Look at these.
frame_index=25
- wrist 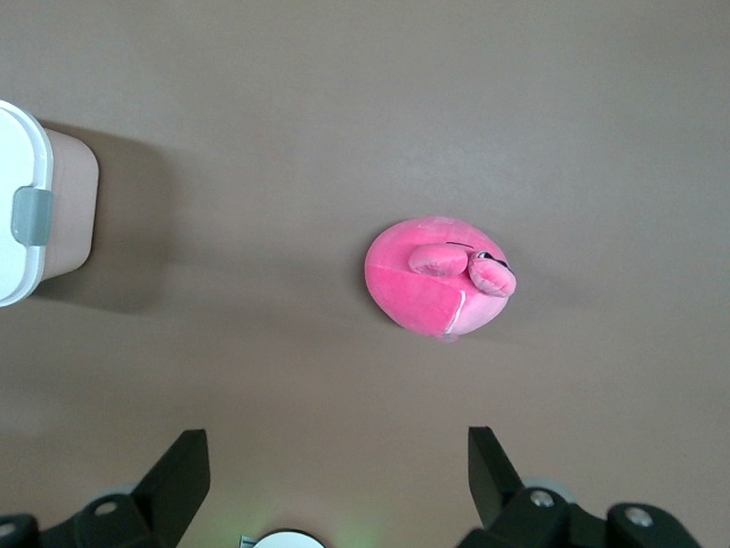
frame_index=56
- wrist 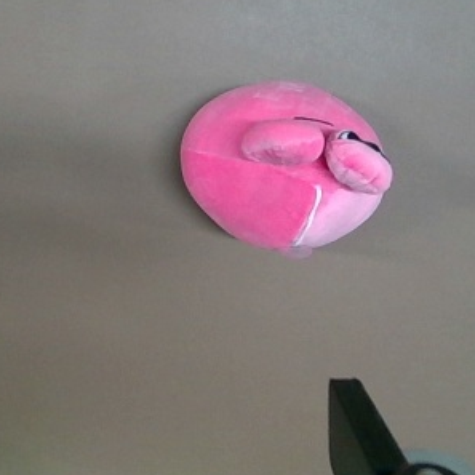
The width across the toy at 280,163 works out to 0.168 m.
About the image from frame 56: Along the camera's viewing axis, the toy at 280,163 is 0.478 m out.
